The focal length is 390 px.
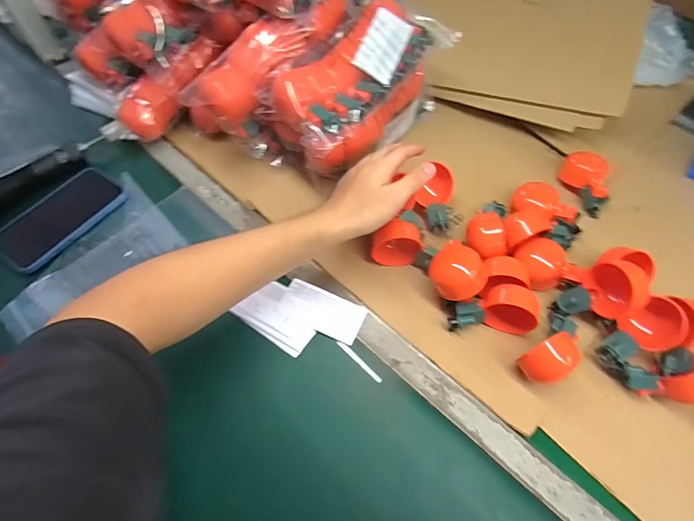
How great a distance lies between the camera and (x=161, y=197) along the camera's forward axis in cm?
56.7

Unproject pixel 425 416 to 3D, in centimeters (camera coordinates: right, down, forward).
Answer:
(8.6, 17.0, 42.1)

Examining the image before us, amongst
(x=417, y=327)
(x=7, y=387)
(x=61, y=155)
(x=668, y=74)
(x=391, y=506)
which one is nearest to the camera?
(x=7, y=387)

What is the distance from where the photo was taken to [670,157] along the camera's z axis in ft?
2.016

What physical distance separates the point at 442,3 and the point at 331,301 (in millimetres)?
636

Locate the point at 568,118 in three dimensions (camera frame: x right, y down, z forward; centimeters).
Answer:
(34.6, -22.0, 61.0)

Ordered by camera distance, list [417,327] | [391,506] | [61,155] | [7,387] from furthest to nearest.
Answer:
1. [61,155]
2. [417,327]
3. [391,506]
4. [7,387]

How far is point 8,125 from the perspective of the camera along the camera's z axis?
2.109 feet

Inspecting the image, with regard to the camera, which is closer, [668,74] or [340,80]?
[340,80]

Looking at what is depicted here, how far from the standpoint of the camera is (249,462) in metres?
0.387

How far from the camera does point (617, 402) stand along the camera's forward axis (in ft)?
1.416

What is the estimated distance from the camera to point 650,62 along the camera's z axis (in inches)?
26.25

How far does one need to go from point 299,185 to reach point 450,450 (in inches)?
15.68

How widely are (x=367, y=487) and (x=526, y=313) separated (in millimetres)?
257

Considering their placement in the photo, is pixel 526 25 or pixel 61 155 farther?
pixel 526 25

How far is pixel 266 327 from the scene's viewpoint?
0.465 meters

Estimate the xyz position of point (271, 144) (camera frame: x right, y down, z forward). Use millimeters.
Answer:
(-110, -171, 595)

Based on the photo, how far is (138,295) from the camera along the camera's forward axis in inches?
12.51

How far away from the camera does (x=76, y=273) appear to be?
509 mm

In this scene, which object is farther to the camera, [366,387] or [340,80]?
[340,80]

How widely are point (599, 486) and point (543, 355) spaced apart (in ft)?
0.471

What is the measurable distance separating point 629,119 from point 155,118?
765 millimetres

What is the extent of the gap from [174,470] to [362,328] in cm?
23.5
